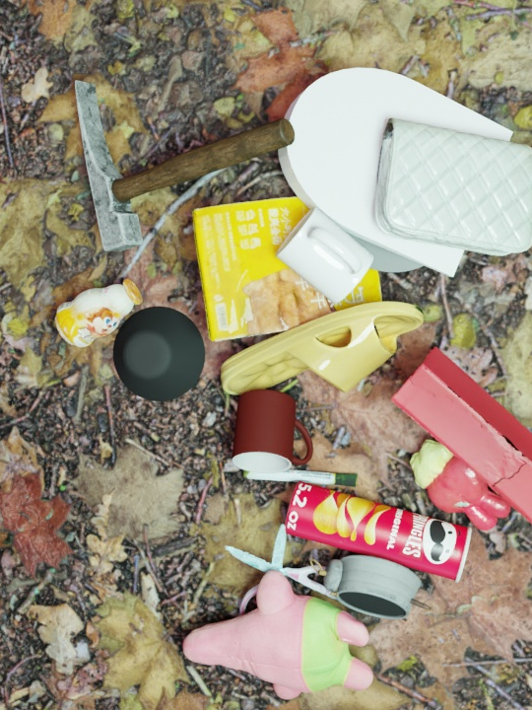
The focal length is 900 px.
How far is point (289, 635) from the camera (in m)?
1.071
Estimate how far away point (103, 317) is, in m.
1.122
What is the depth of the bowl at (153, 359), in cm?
115.3
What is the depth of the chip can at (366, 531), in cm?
111.6
